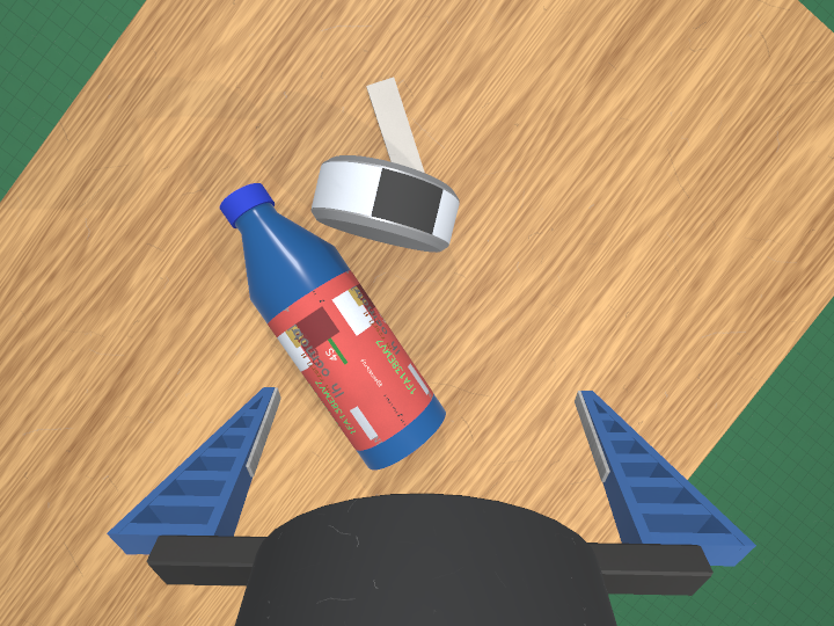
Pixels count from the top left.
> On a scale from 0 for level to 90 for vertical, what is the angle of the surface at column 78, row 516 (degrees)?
0
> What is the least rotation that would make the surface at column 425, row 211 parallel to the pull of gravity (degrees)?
57
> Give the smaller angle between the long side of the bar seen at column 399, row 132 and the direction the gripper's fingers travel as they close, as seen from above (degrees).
71
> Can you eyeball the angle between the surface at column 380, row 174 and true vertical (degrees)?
85
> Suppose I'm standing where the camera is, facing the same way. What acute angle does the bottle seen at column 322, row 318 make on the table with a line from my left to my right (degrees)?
56
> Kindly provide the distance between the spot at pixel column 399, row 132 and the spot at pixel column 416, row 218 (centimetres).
10.3
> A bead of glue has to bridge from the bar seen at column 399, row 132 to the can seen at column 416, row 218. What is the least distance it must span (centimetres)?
0.8
